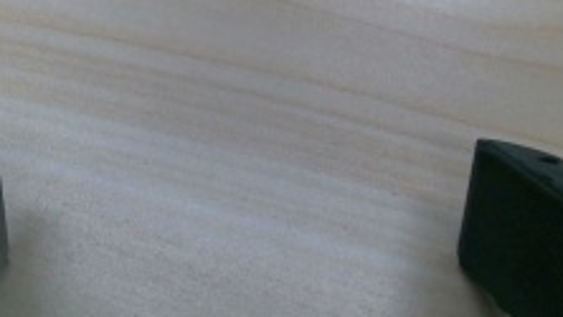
Roughly how far is point [346, 247] from point [155, 229] in the actual scene (centimetres)? Round it. Tell me briefly. approx 4 cm
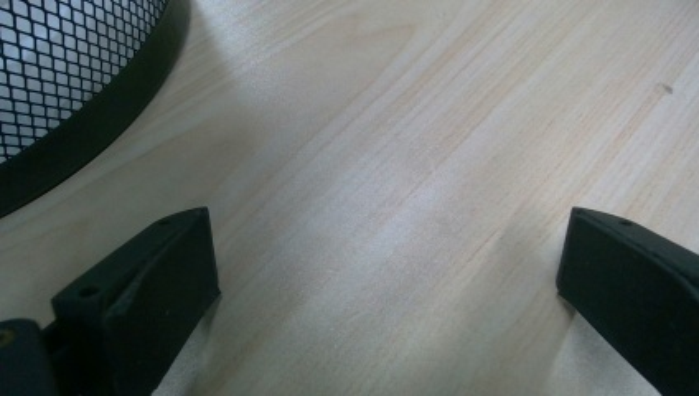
Roughly how far is point [236, 223] from point [467, 126] in the actual scene (centimetres)? Round it. Tell me briefly. approx 8 cm
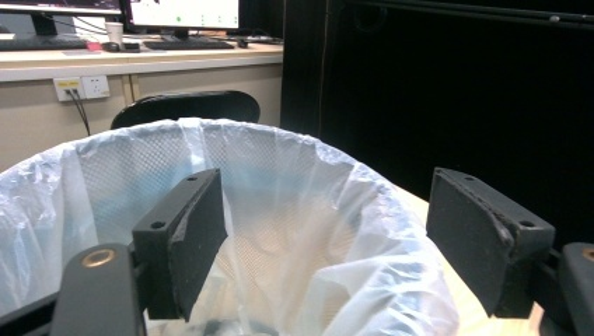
Roughly how far is point [41, 56] from point [537, 31] in the actual scene (centimetres)? Round it. Tell me briefly. approx 171 cm
